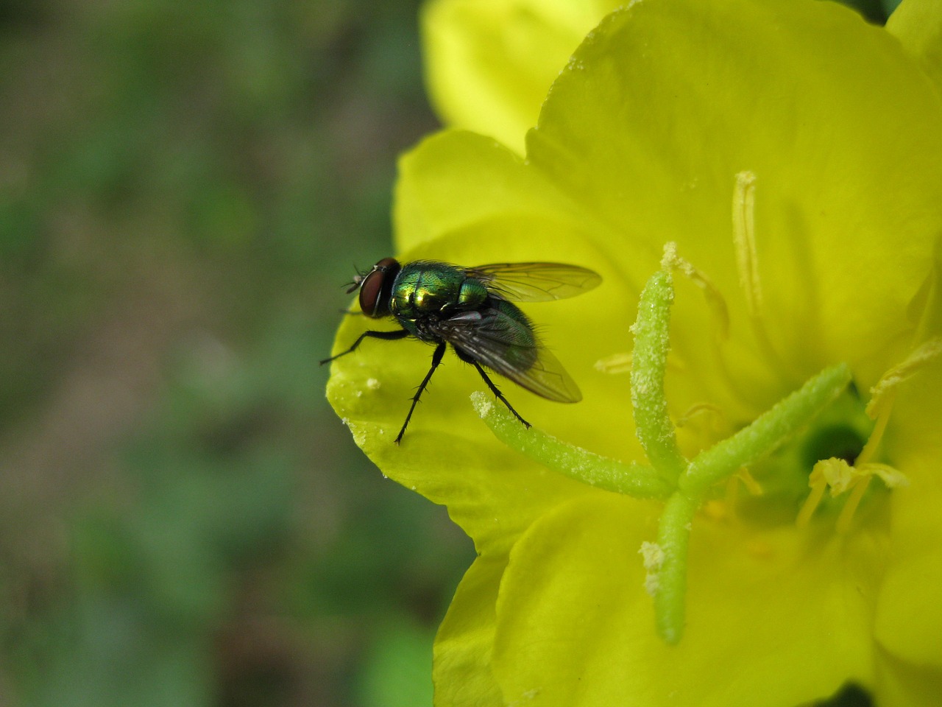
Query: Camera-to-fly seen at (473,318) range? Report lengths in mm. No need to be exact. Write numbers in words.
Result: fifty-five millimetres
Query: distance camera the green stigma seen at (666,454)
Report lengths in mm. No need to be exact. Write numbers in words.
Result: forty-six millimetres
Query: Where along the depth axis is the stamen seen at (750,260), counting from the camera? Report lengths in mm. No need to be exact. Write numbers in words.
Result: fifty millimetres
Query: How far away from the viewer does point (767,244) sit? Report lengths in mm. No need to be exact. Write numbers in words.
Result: fifty millimetres
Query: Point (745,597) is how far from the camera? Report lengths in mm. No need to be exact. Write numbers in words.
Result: forty-eight millimetres
